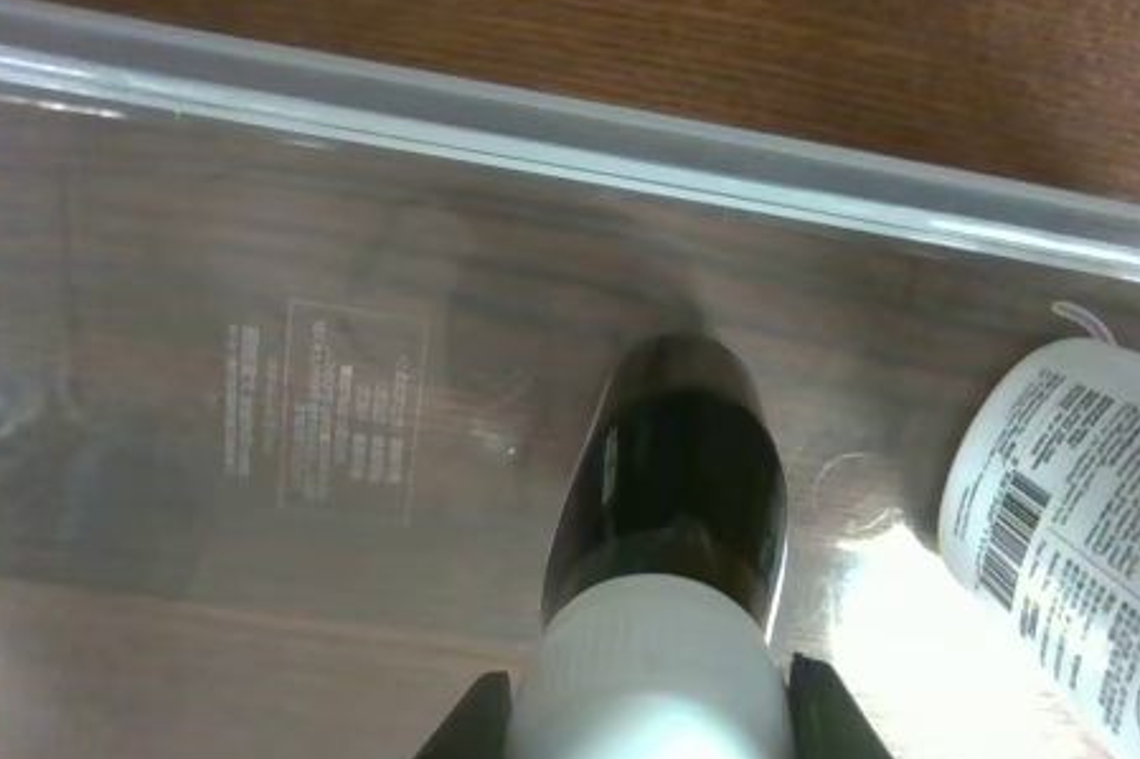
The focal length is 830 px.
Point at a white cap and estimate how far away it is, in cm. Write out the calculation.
Position in the image: (651, 745)
Edge pixels: (511, 723), (788, 723)
Size in the image = 788 − 511 = 277 px
Real size ≈ 2.6 cm
Depth = focal length × real size ÷ size in the image = 830 × 2.6 ÷ 277 = 7.8 cm
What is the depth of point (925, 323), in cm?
18.6
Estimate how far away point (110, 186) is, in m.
0.169
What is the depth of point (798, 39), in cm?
16.7
